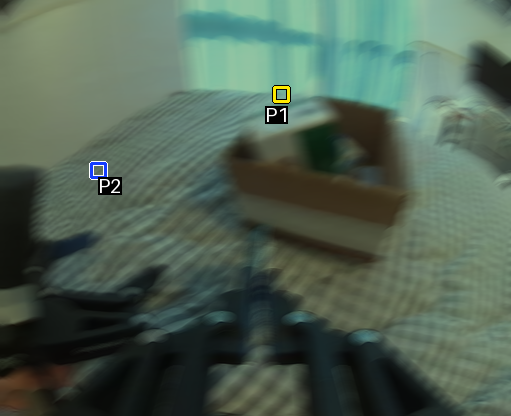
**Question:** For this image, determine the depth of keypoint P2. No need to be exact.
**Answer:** Roughly 423 millimetres

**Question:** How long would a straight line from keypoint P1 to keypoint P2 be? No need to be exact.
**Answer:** Roughly 578 millimetres

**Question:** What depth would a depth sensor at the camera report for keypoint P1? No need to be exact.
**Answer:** Roughly 635 millimetres

